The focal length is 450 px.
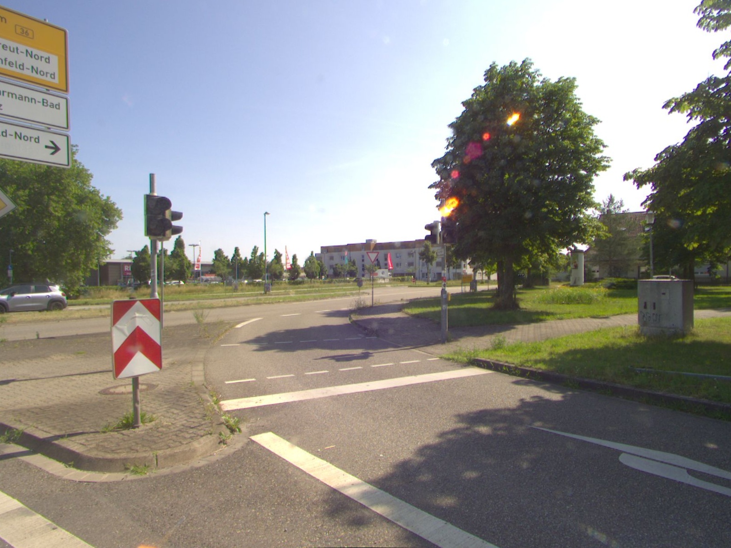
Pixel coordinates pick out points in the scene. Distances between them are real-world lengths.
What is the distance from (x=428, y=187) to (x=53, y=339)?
14221 mm

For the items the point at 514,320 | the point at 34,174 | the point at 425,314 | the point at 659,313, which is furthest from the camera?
the point at 34,174

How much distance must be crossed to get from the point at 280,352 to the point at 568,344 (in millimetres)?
6493

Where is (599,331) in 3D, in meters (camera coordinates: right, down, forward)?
(6.18, 1.47, 11.90)

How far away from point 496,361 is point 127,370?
22.4 feet

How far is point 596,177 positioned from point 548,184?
246 cm

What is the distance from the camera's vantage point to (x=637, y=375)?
6.34m

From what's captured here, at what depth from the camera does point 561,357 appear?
8313 mm

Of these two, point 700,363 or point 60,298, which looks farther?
point 60,298

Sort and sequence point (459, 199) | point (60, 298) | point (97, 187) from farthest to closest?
point (97, 187) → point (60, 298) → point (459, 199)

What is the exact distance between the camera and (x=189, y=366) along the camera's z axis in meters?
8.49

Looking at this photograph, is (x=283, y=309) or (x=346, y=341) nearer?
(x=346, y=341)

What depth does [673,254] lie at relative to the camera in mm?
34516

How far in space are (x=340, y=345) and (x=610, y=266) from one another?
63.5 meters

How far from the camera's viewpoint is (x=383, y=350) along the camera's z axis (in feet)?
35.6

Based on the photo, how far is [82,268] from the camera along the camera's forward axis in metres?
47.3

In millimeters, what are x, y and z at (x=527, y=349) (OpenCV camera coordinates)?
(3244, 1468, 9020)

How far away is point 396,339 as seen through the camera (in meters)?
12.8

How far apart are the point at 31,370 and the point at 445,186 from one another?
15101mm

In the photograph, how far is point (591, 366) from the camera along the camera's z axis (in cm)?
735

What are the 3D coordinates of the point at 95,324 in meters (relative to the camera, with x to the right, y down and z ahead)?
(-10.29, 1.87, 16.92)

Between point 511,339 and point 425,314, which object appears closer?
point 511,339

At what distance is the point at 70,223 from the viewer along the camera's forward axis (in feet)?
139
